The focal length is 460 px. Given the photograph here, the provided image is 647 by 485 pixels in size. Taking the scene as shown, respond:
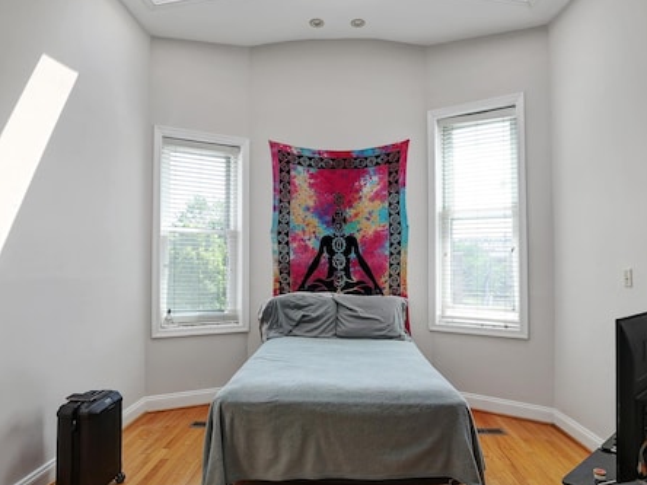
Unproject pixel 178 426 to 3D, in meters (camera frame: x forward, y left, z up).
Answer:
(3.51, 1.09, -1.38)

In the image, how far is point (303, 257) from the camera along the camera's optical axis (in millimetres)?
4152

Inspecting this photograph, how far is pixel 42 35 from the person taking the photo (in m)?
2.56

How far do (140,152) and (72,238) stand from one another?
3.85ft

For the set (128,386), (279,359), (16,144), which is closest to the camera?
(16,144)

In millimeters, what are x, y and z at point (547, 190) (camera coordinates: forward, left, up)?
(3635, -1758, 415)

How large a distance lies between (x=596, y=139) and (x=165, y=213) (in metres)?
3.31

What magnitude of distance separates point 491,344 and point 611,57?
223 cm

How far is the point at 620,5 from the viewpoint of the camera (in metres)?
2.76

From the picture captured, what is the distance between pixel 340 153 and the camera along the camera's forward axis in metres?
4.18

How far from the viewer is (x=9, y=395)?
2.32 m

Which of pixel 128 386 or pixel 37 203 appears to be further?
pixel 128 386

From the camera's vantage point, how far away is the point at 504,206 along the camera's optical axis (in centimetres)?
381

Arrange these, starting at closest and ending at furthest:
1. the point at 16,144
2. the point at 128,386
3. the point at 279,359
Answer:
the point at 16,144 < the point at 279,359 < the point at 128,386

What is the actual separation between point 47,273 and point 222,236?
170cm

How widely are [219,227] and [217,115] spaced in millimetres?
997

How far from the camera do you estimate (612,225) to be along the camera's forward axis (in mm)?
2853

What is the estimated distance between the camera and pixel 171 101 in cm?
397

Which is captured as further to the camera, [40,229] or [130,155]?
[130,155]

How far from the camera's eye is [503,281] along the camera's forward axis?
3.80 meters

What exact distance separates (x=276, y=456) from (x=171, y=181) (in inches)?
102

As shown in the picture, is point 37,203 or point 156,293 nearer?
point 37,203

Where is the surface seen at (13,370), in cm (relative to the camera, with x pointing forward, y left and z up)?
(235, 156, -64)
